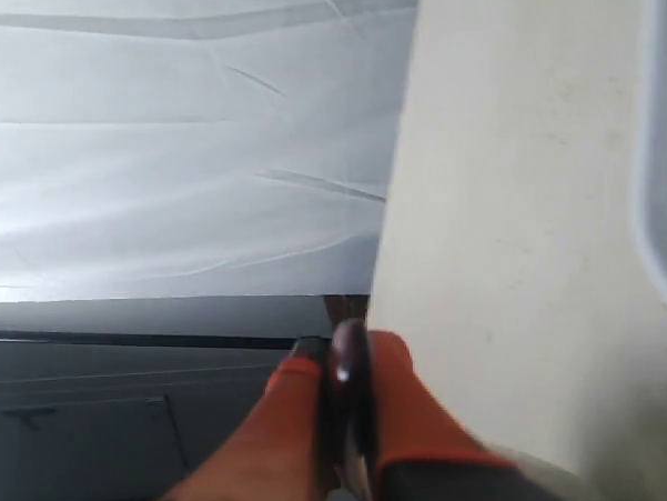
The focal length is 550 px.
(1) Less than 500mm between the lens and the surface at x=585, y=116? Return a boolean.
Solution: true
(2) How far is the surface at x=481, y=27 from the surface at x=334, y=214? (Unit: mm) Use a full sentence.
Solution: A straight line from the surface at x=481, y=27 to the surface at x=334, y=214 would be 445mm long.
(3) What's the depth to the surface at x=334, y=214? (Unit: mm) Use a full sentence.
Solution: Measured from the camera, the surface at x=334, y=214 is 719mm away.
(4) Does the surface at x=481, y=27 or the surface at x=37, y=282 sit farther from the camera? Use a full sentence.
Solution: Between the surface at x=481, y=27 and the surface at x=37, y=282, the more distant from the lens is the surface at x=37, y=282.
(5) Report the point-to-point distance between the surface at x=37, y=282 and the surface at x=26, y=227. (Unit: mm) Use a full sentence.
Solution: From the surface at x=37, y=282 to the surface at x=26, y=227 it is 113mm.
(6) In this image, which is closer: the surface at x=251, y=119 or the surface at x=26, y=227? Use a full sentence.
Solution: Of the surface at x=251, y=119 and the surface at x=26, y=227, the shallower in depth is the surface at x=251, y=119.
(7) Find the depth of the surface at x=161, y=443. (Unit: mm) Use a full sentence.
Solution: The estimated depth of the surface at x=161, y=443 from the camera is 1766mm.
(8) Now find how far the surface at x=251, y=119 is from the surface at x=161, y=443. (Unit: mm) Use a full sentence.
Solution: The straight-line distance between the surface at x=161, y=443 and the surface at x=251, y=119 is 1455mm.
